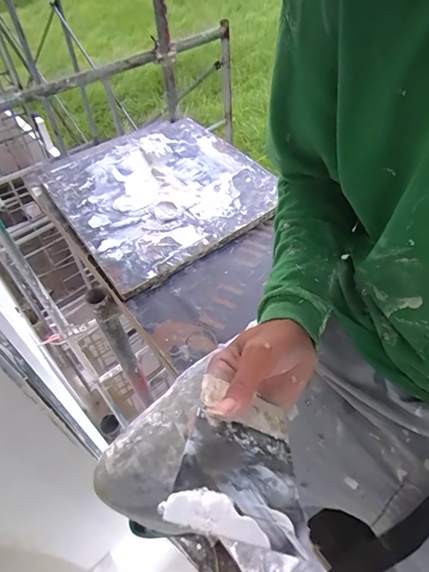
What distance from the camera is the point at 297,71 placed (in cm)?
27.9

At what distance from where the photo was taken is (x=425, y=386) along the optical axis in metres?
0.36

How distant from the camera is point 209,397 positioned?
26.8 cm

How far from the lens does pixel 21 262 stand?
5.296 feet

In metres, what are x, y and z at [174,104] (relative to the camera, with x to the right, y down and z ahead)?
(-0.159, -0.718, 1.476)

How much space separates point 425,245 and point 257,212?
46.5cm

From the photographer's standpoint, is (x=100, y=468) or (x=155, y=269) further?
(x=155, y=269)

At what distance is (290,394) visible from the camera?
1.043 ft

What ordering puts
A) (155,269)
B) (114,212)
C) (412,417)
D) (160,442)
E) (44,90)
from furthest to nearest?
(44,90) → (114,212) → (155,269) → (160,442) → (412,417)

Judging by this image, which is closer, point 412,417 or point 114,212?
point 412,417

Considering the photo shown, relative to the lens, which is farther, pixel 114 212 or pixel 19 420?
pixel 19 420

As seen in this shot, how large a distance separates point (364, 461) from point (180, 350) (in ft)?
0.99

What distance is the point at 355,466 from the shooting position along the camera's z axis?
15.01 inches

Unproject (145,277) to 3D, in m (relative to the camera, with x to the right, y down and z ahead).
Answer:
(-0.120, -0.014, 0.655)

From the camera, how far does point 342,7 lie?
0.22 metres

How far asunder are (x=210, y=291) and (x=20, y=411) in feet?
2.44

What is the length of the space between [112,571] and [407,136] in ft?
5.32

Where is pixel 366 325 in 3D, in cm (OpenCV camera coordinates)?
(16.7, 4.3, 41.1)

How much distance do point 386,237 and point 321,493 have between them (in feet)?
0.85

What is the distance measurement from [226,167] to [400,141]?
61.3cm

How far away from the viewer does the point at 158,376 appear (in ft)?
3.42

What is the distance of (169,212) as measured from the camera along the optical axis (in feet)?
2.42

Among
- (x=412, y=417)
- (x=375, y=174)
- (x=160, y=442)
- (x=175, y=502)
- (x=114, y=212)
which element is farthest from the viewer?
(x=114, y=212)
